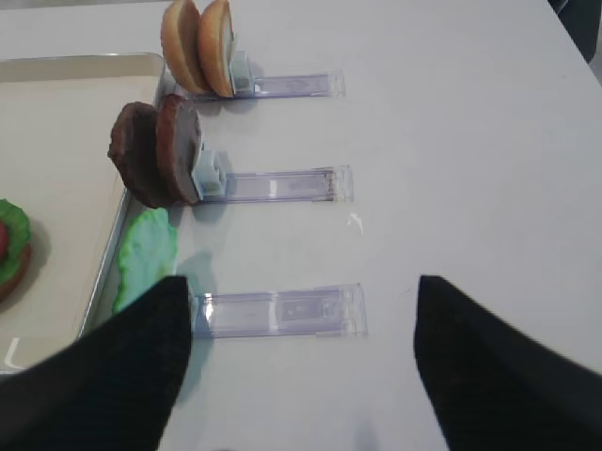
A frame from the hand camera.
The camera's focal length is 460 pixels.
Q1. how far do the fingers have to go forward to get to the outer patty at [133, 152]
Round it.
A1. 25cm

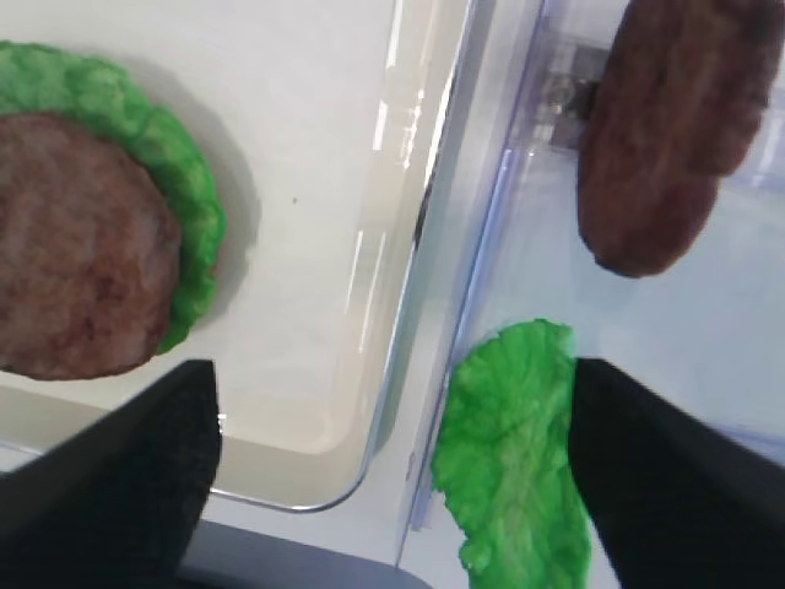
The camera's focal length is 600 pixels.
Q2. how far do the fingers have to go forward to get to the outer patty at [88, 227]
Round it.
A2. 8cm

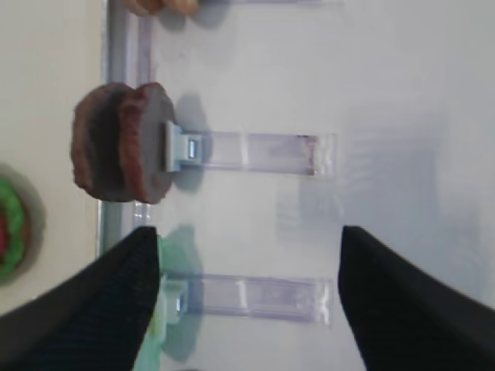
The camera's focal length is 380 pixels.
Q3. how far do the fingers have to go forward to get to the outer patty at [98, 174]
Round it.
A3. 14cm

